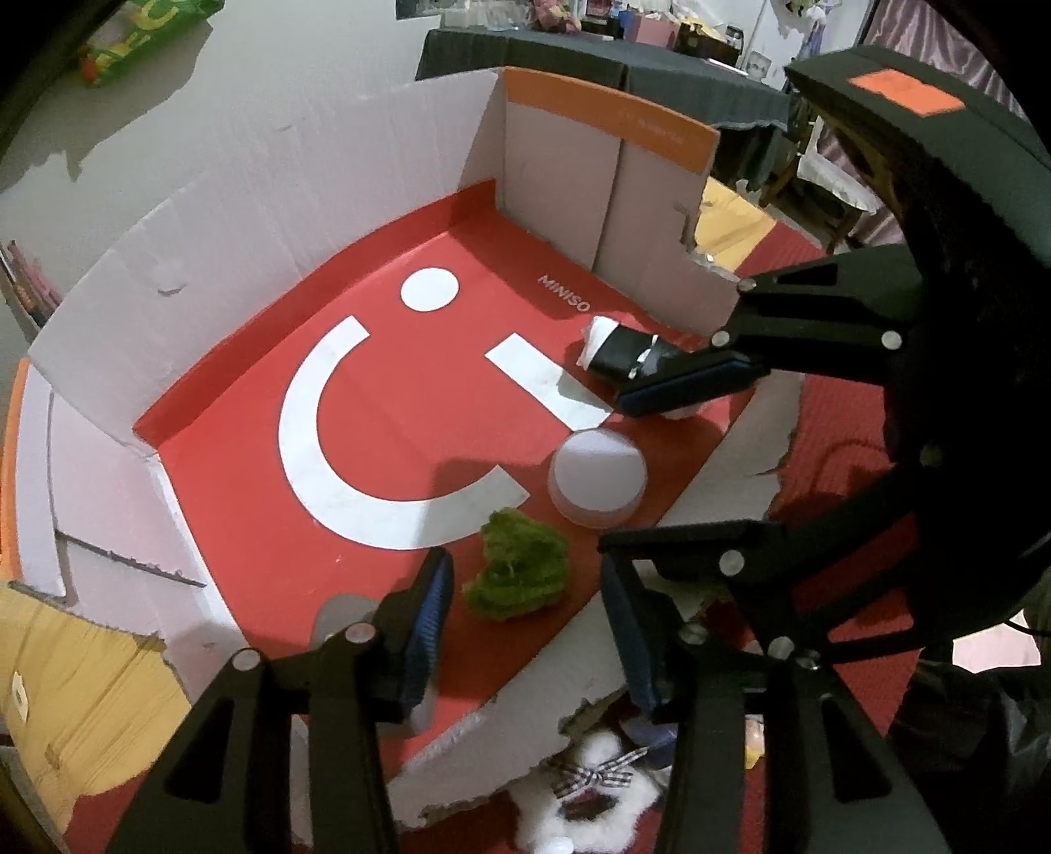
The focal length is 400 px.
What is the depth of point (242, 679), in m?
0.058
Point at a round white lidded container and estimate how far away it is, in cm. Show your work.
Position in the image: (599, 477)
Endpoints: (580, 525), (613, 431)
Size in the image = sqrt((613 - 580)**2 + (525 - 431)**2) = 100 px
True size ~ 4.0 cm
Depth = focal length * true size / size in the image = 400 * 4.0 / 100 = 16.0 cm
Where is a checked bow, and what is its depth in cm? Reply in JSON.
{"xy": [582, 782], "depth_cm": 11.0}
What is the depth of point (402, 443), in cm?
16.9
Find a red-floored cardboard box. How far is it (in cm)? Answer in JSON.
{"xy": [368, 419], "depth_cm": 17.2}
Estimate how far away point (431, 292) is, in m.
0.203
